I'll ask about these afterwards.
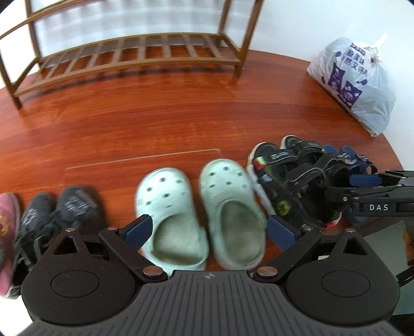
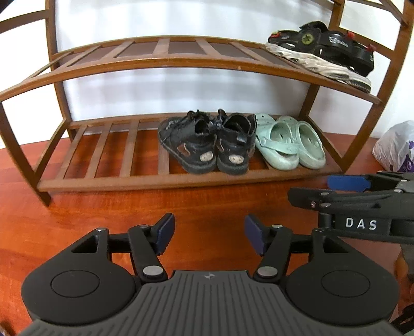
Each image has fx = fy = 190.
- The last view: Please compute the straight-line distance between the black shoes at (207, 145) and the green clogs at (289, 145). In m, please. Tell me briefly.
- Estimated: 0.159 meters.
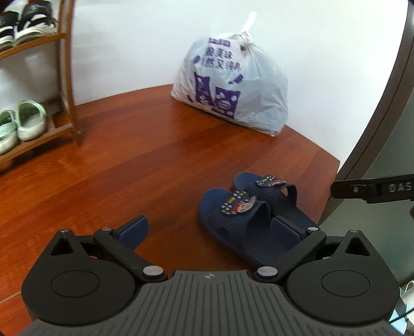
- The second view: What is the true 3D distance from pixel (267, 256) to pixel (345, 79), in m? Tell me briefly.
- roughly 0.299 meters
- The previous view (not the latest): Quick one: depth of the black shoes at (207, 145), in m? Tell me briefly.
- 0.308 meters, roughly.
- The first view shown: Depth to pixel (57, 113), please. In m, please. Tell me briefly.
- Maybe 0.345 meters.
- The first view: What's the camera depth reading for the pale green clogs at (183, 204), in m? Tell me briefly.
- About 0.245 meters.
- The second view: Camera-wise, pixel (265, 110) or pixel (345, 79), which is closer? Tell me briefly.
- Closer: pixel (345, 79)
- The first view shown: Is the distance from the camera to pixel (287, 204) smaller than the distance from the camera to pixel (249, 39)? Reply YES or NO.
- YES
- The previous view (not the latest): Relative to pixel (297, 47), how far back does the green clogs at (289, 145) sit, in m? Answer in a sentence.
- That's about 0.092 meters.
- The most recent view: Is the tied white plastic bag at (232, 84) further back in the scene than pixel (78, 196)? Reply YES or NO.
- YES
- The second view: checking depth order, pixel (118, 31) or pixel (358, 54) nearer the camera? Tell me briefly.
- Looks like pixel (358, 54).
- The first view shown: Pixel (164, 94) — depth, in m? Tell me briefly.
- 0.422 meters or so.
